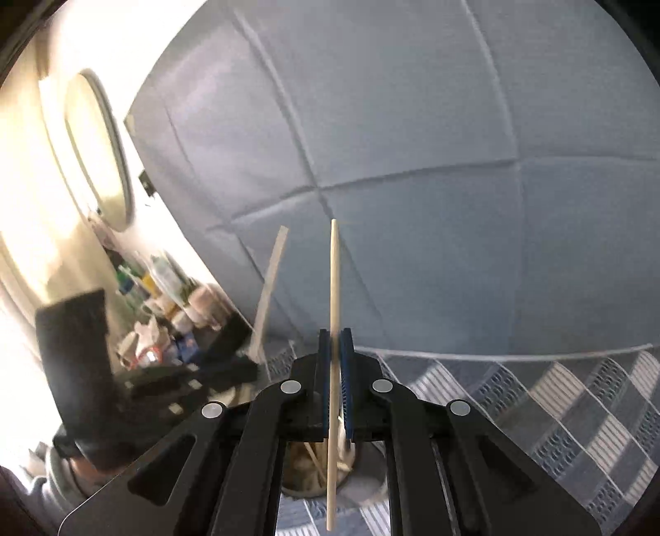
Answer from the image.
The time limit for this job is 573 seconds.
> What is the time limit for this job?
The time limit is 573 seconds.
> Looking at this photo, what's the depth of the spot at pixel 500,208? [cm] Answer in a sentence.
The spot at pixel 500,208 has a depth from the camera of 19.4 cm.
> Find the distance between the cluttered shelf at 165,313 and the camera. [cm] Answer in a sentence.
In camera coordinates, the cluttered shelf at 165,313 has a depth of 69.7 cm.
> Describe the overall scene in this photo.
A black gripper holds a thin wooden stick upright above a blue-grey patterned cloth, with a creased grey sheet hanging behind it. On the left, another black gripper holds a second stick near a cluttered group of small items. Bright light comes in past a pale curtain at the far left.
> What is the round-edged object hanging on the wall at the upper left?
Most likely a mirror
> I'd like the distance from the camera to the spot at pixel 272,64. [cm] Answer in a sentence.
Along the camera's viewing axis, the spot at pixel 272,64 is 19.1 cm out.
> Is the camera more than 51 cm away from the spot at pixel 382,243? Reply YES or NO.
NO
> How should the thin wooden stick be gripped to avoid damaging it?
Gently, so it doesn't snap
